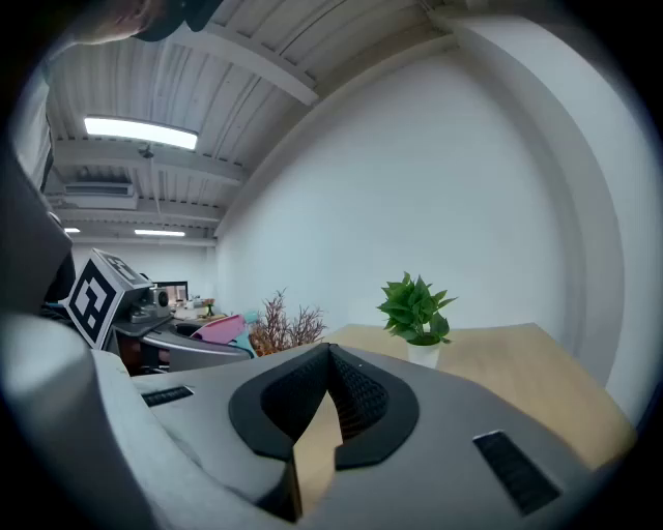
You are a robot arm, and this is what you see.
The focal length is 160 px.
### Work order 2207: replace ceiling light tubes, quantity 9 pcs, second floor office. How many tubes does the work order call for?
The work order calls for 9 pcs of ceiling light tubes.

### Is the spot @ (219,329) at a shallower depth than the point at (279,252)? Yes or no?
yes

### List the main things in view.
Gripper, potted plant, wooden table, reddish-brown branches, black-and-white marker cube, monitor, ceiling lights

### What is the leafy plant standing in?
The leafy plant is in a white pot.

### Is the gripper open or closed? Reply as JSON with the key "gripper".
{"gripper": "open"}

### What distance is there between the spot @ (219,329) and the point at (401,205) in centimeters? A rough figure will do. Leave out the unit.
88

